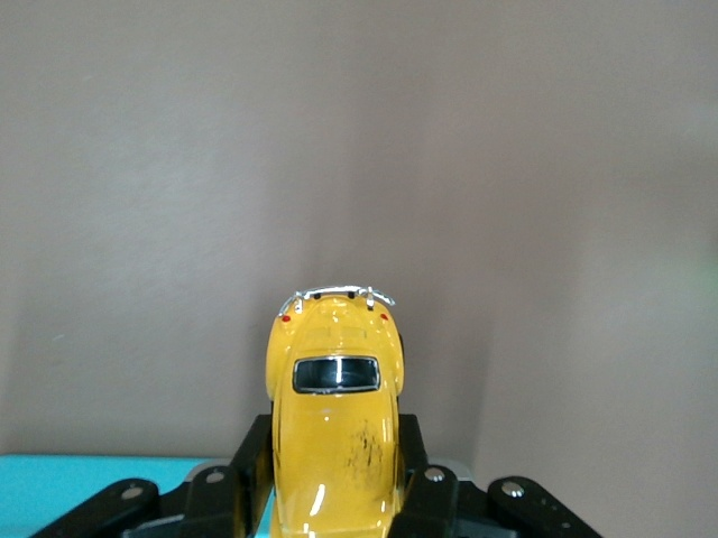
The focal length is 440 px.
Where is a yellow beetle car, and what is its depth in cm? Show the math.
Location: (334, 355)
Endpoints: (273, 411), (397, 411)
Size in the image = 397 - 273 = 124 px
Actual size ≈ 3.9 cm
Depth = focal length * actual size / size in the image = 440 * 3.9 / 124 = 13.8 cm
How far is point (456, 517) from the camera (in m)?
0.103
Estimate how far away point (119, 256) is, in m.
0.286
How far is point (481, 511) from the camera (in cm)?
10.8
